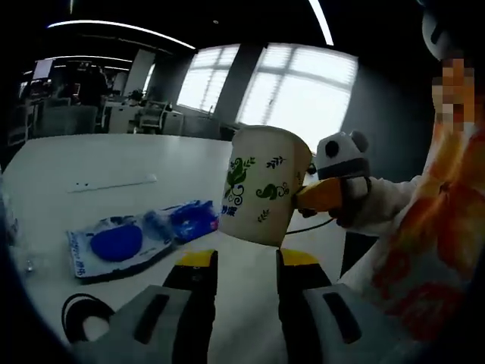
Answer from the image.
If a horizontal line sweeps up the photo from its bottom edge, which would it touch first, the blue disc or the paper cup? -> the blue disc
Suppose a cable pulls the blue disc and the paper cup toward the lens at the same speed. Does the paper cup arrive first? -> yes
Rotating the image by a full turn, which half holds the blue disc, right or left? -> left
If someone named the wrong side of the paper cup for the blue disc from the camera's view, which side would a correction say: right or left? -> left
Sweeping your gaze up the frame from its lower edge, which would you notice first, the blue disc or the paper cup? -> the blue disc
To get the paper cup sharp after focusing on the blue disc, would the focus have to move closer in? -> yes
